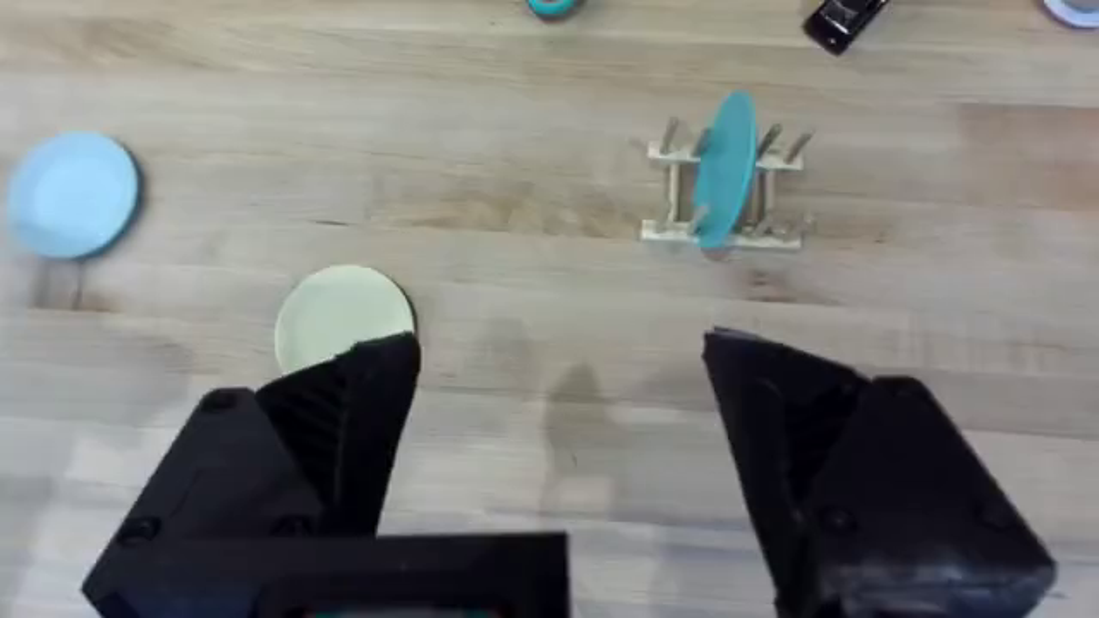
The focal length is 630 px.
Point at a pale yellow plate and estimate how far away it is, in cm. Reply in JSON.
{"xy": [344, 316], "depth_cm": 52.2}
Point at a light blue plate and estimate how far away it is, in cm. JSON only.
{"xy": [71, 194], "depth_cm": 54.8}
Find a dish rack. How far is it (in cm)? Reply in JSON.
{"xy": [673, 230], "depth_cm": 50.7}
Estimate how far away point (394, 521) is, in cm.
49.3
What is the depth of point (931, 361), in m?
0.49
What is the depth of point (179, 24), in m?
0.58
